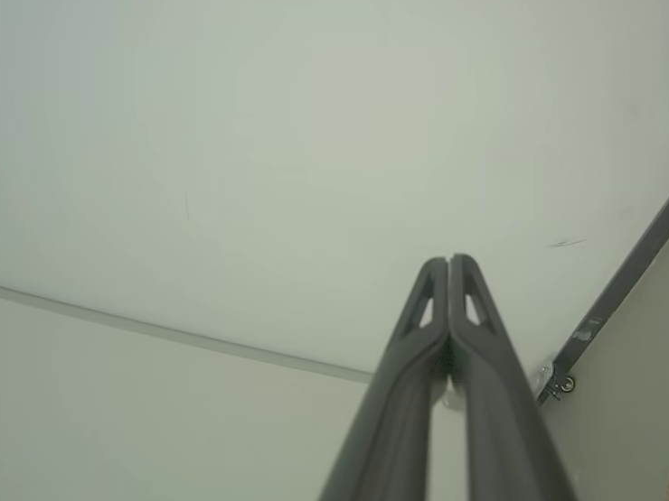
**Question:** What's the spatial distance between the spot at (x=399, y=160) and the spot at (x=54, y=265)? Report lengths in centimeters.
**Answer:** The distance is about 77.0 centimeters.

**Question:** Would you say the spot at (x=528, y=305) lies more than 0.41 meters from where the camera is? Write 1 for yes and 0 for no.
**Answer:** 1

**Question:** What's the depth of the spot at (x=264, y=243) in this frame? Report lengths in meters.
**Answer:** It's roughly 0.920 meters from the lens.

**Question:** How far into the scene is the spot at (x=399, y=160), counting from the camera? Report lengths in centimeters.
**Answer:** Looks like 75.6 centimeters.

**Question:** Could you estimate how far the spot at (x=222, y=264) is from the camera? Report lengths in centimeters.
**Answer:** Somewhere near 97.2 centimeters.

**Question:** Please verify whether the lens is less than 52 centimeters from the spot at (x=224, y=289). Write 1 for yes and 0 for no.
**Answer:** 0

